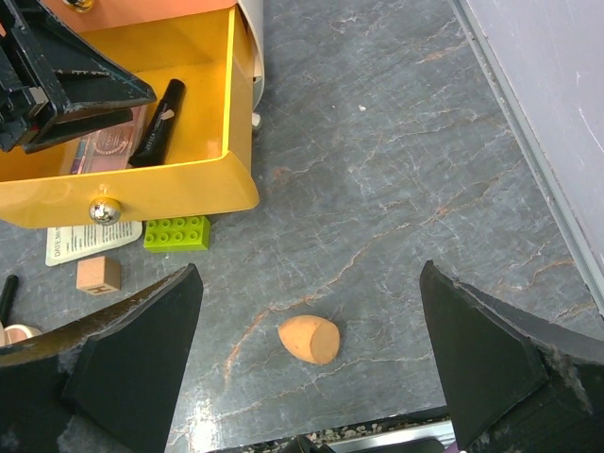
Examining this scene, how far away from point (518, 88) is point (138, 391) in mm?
529

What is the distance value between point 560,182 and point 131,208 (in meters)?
0.428

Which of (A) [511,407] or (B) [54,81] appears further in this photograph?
(B) [54,81]

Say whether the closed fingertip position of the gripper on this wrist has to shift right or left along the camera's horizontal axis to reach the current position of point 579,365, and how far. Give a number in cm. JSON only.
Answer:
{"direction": "right", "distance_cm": 3.9}

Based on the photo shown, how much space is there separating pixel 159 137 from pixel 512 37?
423mm

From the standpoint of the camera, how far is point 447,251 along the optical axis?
39.2 centimetres

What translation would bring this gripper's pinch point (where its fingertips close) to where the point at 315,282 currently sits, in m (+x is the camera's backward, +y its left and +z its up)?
(-0.252, -0.011, -0.038)

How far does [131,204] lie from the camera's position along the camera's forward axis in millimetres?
322

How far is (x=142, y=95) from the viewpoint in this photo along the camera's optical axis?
0.299m

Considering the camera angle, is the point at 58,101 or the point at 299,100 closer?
the point at 58,101

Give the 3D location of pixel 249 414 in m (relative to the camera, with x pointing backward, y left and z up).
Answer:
(-0.363, 0.046, -0.168)

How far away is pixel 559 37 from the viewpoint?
15.55 inches

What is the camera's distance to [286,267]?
0.412 meters

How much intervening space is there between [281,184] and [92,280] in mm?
215

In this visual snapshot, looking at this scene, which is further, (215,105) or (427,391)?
(215,105)

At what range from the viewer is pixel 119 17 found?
326 millimetres

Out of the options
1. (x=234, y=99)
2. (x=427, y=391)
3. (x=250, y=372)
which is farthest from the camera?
(x=250, y=372)

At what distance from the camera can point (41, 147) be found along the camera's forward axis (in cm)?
29.2

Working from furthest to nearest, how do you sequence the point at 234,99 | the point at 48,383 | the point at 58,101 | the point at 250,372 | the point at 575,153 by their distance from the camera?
1. the point at 575,153
2. the point at 250,372
3. the point at 234,99
4. the point at 58,101
5. the point at 48,383

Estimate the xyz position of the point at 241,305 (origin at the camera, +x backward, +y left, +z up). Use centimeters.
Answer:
(-40.5, 6.0, -7.8)

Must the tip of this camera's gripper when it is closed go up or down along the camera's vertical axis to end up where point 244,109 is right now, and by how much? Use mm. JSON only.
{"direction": "up", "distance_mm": 109}

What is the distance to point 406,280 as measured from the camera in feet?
1.270

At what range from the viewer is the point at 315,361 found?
345 mm

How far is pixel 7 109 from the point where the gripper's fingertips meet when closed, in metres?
0.209

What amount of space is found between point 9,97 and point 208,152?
0.159m

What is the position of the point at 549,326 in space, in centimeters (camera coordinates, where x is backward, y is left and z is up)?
(-8.9, -5.5, -2.2)

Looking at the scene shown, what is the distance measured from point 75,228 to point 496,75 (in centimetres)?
52.1
